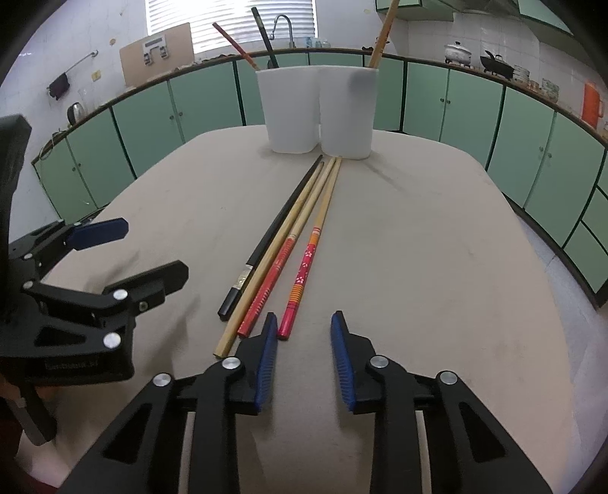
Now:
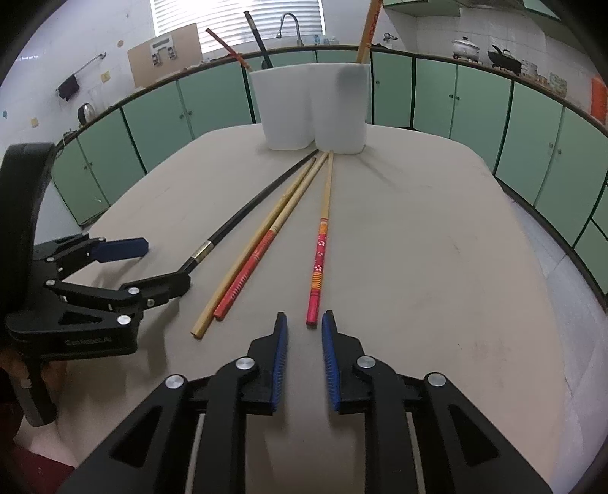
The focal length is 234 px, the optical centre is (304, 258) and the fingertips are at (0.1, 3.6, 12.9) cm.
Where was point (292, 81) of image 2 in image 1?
[300, 83]
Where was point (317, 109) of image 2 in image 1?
[324, 112]
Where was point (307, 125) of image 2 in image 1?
[314, 129]
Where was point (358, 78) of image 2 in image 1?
[370, 82]
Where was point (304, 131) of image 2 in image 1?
[311, 135]
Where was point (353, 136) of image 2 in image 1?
[362, 141]
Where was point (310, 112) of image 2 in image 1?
[318, 115]
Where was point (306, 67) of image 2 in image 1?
[314, 68]
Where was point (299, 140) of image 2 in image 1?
[305, 143]
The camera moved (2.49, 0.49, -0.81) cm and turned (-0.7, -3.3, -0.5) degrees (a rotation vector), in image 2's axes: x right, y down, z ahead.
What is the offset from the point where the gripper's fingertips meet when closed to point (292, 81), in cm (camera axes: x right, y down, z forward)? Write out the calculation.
Match in image 1: (300, 83)
Lens distortion: too large to triangulate
Depth ≈ 22.1 cm
Right of the camera ≈ -1.4 cm
Down from the camera ≈ -21.2 cm
Offset = (right, down, depth) - fingertips = (-1.4, -21.2, 22.1) - (0.1, 3.6, 12.9) = (-1.5, -24.8, 9.2) cm
Between the fingers? no
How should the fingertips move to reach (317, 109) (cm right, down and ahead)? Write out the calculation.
Match in image 1: (324, 112)
Lens distortion: too large to triangulate
Depth ≈ 24.5 cm
Right of the camera ≈ 1.6 cm
Down from the camera ≈ -18.3 cm
Offset = (right, down, depth) - fingertips = (1.6, -18.3, 24.5) - (0.1, 3.6, 12.9) = (1.5, -21.9, 11.6) cm
Between the fingers? no
